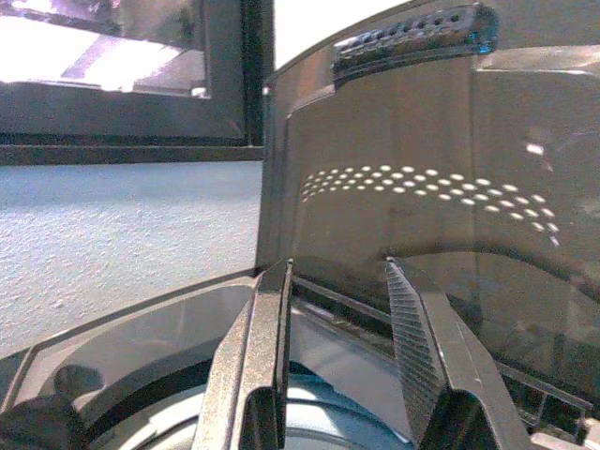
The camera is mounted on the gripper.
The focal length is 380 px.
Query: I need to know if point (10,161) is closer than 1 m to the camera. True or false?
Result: true
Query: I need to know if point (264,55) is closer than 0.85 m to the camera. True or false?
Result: true
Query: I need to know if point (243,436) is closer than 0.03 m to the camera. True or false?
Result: false
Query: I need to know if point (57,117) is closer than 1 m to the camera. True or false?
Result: true
